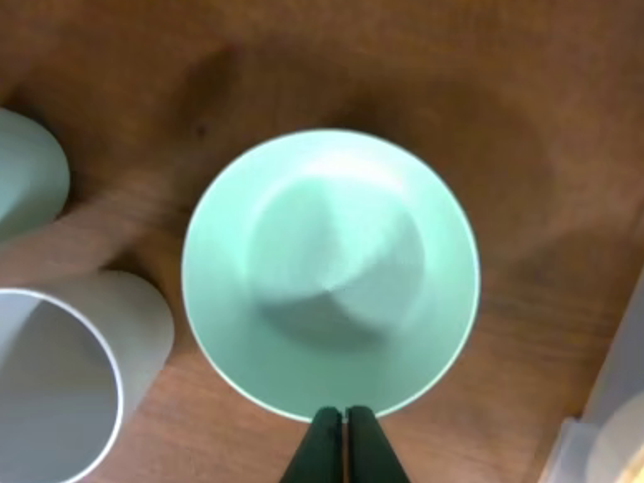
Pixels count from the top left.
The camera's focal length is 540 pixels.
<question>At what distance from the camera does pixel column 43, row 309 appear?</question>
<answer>25.7 centimeters</answer>
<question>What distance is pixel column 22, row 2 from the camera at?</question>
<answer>26.0 centimeters</answer>
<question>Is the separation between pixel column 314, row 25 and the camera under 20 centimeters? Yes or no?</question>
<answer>No</answer>
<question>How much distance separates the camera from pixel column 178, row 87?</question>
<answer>25.9 centimeters</answer>
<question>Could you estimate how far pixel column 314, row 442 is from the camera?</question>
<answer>7.9 centimeters</answer>
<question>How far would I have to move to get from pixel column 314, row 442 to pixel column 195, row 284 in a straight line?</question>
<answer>15.8 centimeters</answer>
